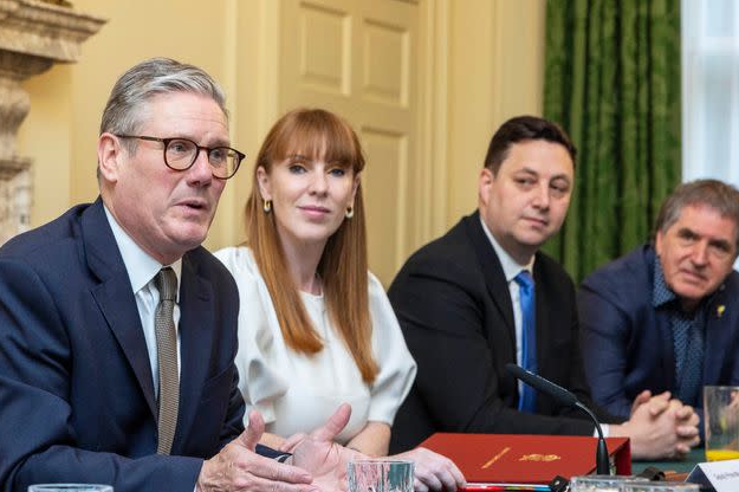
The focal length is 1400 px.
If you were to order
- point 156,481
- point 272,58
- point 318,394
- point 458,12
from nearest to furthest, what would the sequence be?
1. point 156,481
2. point 318,394
3. point 272,58
4. point 458,12

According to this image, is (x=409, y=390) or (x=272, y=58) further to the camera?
(x=272, y=58)

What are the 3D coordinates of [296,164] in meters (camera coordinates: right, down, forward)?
(-0.17, -0.18, 3.17)

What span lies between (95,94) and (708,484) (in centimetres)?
265

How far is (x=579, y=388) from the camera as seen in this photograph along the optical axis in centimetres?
357

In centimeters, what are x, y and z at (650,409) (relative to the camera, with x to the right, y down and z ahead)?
(58, 34, 288)

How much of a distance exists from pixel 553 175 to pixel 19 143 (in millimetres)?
1560

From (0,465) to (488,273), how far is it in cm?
173

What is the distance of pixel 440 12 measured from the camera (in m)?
6.12

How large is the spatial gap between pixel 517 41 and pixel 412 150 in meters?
0.66

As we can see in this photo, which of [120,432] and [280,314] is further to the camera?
[280,314]

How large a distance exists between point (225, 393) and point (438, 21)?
4089mm

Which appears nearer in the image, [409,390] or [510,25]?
[409,390]

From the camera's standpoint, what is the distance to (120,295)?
6.72 ft

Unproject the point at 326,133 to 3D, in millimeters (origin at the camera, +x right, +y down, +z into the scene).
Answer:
(-96, -256, 3160)

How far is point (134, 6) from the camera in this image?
458 cm

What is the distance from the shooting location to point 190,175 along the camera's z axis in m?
2.12

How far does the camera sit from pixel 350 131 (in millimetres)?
3210

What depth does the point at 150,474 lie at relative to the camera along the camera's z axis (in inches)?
72.4

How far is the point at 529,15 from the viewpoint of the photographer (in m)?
6.07

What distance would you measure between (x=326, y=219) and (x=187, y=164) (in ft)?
3.34

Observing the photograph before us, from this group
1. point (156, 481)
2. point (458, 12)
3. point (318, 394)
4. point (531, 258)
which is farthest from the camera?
point (458, 12)

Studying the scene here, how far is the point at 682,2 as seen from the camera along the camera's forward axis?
19.5 feet
